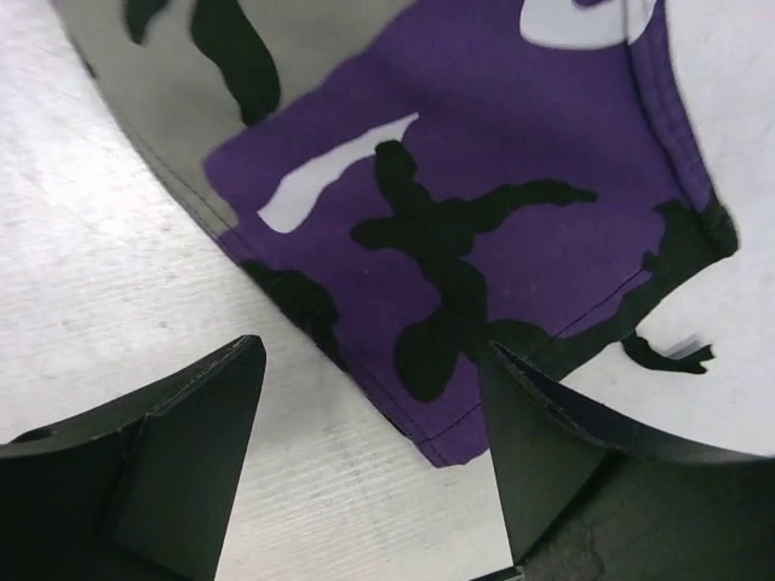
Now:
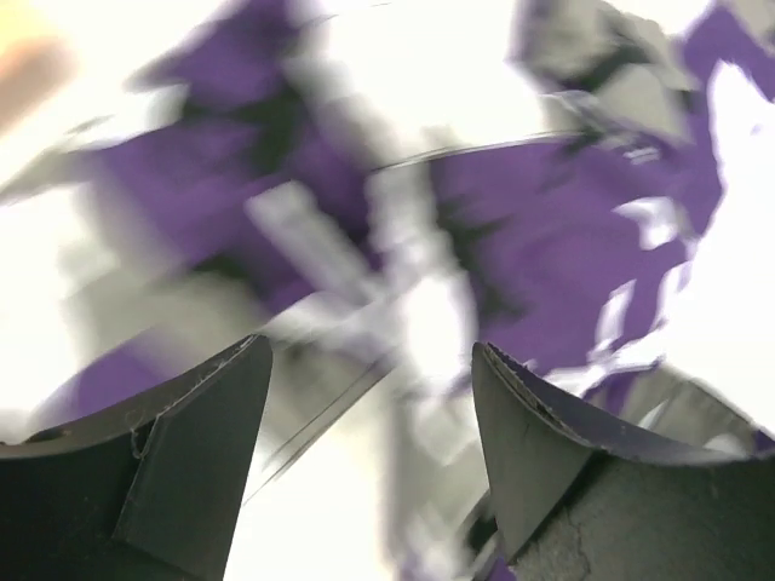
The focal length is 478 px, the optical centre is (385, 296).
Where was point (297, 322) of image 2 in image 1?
out of view
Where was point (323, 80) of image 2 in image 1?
out of view
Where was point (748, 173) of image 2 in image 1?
out of view
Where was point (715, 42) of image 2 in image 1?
out of view
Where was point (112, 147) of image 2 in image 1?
out of view
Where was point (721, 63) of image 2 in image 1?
out of view
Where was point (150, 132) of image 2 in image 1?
out of view
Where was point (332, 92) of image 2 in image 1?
out of view
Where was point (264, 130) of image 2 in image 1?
out of view
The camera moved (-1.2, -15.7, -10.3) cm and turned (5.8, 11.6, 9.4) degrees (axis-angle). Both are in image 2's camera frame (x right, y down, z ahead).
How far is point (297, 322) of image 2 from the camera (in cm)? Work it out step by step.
Match in image 1: out of view, so can't triangulate
Depth ~ 26.7 cm
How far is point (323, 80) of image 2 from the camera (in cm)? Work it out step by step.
Match in image 1: out of view, so can't triangulate
Depth ~ 26.5 cm
